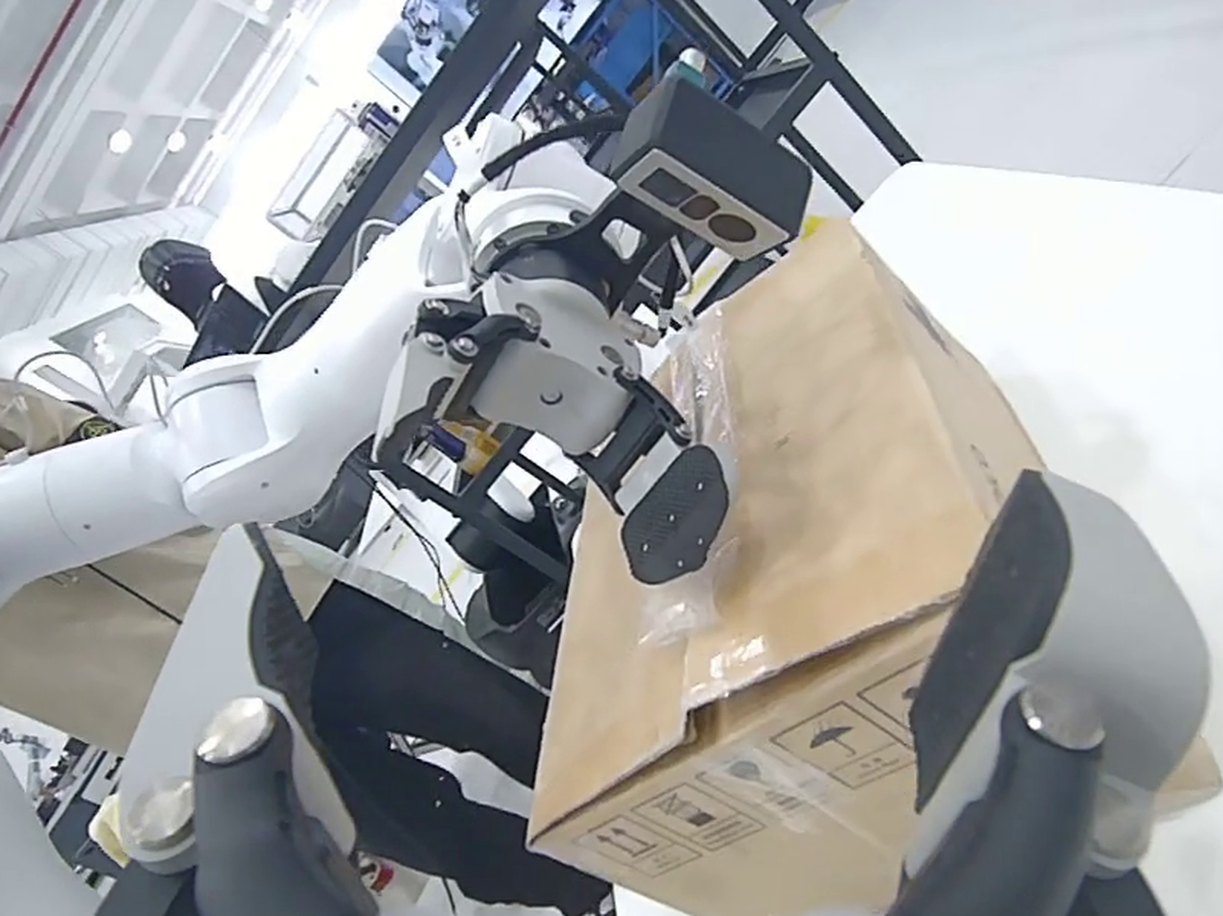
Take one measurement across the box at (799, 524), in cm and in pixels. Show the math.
Real span ≈ 31.8 cm
Opposite edges: (670, 904), (887, 270)
Span in pixels = √((887 − 670)² + (904 − 270)²) = 670 px
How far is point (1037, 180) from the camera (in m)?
0.593
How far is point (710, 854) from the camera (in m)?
0.314
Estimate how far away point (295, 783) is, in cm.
7.4
